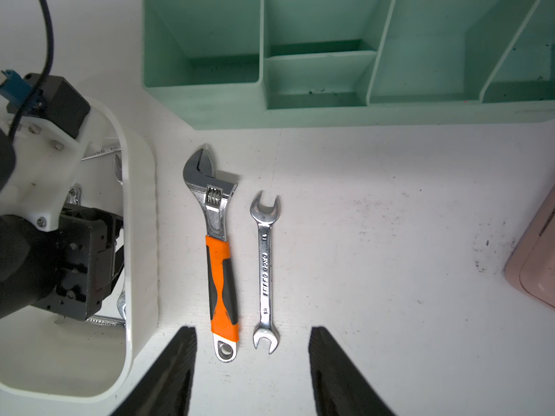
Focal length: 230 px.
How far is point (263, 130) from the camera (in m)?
0.235
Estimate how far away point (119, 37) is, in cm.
25.3
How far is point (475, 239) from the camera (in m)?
0.211
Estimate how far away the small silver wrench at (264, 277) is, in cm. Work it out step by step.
Real size ≈ 12.4 cm
Endpoints: (264, 207), (264, 337)
Size in pixels = 337 - 207 = 130 px
Depth = focal length · real size / size in pixels = 230 · 12.4 / 130 = 21.9 cm
